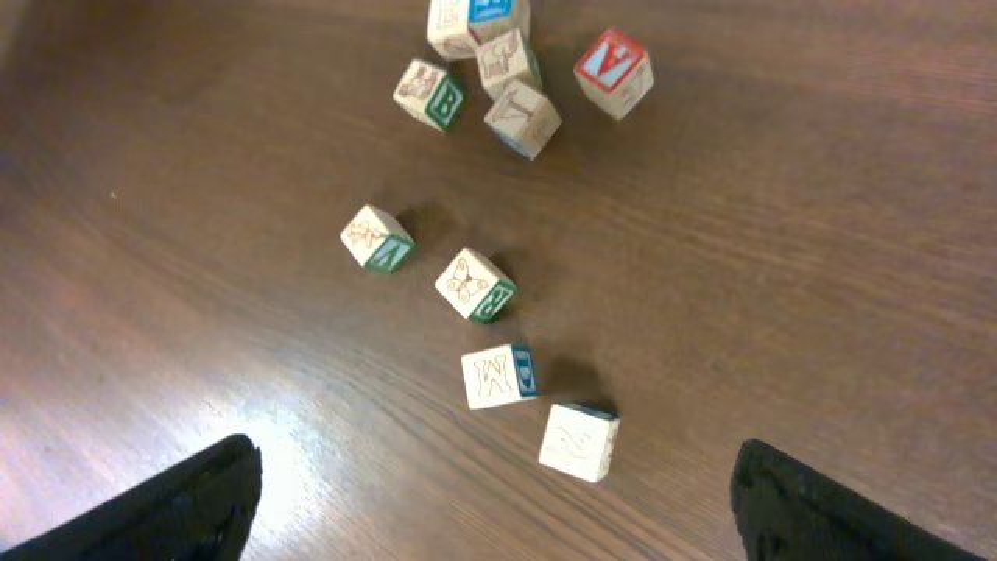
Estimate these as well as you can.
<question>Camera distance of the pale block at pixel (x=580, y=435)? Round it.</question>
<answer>25 cm.</answer>
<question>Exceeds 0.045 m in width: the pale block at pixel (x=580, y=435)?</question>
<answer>No.</answer>
